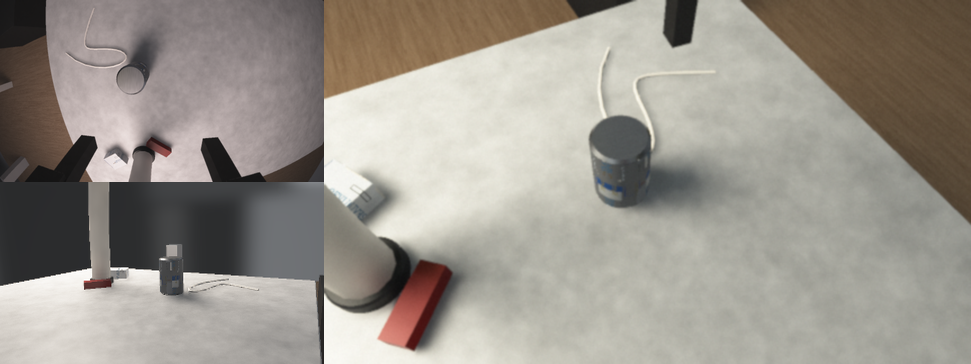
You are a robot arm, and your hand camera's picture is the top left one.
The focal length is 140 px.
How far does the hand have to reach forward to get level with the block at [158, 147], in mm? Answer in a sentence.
Ignoring sideways offset, the block at [158, 147] is ahead of the fingertips along the gripper's pointing direction by 321 mm.
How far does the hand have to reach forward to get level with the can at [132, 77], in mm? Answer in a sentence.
Ignoring sideways offset, the can at [132, 77] is ahead of the fingertips along the gripper's pointing direction by 235 mm.
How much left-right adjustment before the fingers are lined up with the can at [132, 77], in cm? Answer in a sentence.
Measured left/right from the fingertips, the can at [132, 77] sits 5 cm left.
